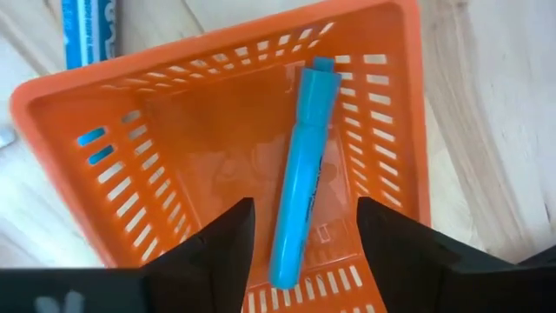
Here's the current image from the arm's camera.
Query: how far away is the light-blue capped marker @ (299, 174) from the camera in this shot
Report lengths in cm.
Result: ~13.0 centimetres
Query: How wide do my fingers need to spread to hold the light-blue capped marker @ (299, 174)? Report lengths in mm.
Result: ~16 millimetres
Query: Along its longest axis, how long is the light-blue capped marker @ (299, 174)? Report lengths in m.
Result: ~0.117 metres
